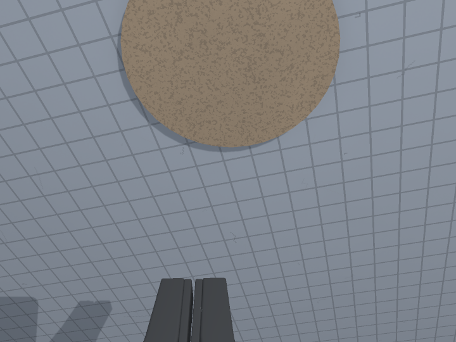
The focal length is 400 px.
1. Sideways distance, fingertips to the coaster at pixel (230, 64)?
1.2 centimeters to the right
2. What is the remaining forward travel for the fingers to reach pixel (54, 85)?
9.2 centimeters
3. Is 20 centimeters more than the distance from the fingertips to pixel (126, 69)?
yep
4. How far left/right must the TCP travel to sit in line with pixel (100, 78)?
4.6 centimeters to the left
